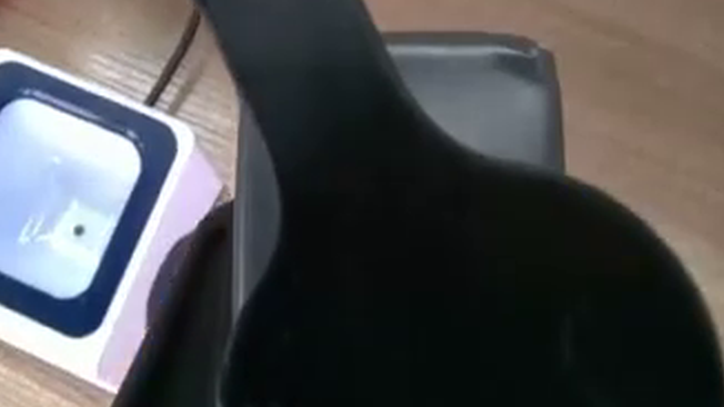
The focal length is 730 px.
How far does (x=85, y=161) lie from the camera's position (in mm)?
278

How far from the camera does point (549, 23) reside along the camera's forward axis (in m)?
0.387

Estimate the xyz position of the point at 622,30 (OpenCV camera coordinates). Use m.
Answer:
(0.130, -0.087, 0.388)

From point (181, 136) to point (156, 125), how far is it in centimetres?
1.1

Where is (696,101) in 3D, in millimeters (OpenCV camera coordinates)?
(162, -49, 377)

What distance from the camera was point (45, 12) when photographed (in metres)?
0.371

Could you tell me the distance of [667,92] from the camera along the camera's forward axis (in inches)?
14.88

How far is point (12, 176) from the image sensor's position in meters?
0.277

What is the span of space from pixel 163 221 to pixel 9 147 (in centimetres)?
6.9

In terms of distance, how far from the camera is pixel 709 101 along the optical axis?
37.7 centimetres

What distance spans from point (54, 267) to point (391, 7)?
0.215 m

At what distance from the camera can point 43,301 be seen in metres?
0.267

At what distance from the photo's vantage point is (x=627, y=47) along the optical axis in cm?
38.5

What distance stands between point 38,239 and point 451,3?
236 millimetres

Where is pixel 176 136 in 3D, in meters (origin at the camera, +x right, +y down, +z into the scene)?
(-0.072, -0.026, 0.281)

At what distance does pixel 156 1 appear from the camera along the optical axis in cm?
37.8
